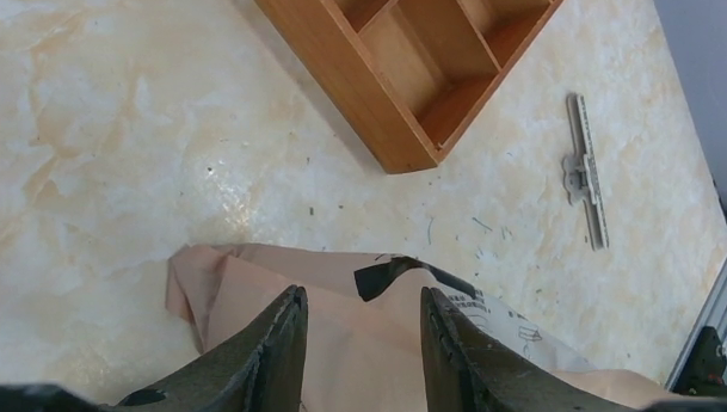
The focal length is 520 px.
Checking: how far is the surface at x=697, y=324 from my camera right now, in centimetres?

62.2 cm

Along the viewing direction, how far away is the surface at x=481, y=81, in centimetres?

35.1 cm

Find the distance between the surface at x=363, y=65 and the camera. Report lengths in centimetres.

28.5 cm

